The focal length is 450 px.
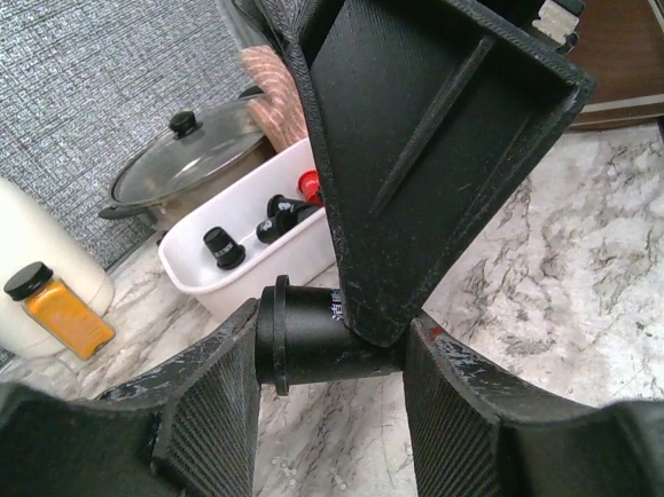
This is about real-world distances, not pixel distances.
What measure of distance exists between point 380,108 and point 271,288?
6.2 centimetres

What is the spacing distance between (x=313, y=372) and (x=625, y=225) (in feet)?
1.041

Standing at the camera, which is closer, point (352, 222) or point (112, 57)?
point (352, 222)

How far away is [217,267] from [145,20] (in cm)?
44.9

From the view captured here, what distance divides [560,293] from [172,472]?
0.314 meters

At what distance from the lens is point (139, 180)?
2.155ft

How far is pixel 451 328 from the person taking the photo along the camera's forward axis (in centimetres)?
33.0

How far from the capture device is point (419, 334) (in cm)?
11.1

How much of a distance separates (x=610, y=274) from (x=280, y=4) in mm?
307

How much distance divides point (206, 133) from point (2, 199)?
274 millimetres

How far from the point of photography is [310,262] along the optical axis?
0.417 metres

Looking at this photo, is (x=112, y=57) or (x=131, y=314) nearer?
(x=131, y=314)

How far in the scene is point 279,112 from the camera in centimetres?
54.6

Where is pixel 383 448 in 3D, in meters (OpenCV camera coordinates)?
(0.033, 0.127, 0.280)

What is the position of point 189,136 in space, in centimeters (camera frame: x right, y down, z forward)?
(-19.2, -15.1, 61.2)

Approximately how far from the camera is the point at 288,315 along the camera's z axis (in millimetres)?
126

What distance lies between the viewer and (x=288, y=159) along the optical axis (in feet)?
1.746

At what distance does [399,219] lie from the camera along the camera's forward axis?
115 millimetres

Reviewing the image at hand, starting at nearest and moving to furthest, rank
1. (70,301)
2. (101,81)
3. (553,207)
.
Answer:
(553,207) < (70,301) < (101,81)

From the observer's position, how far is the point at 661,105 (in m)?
0.398

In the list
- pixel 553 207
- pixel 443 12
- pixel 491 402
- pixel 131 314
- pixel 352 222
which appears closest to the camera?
pixel 491 402

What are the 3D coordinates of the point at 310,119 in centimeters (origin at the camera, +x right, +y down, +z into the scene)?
(-0.5, -3.1, 10.7)

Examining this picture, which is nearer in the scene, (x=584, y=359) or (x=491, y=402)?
(x=491, y=402)
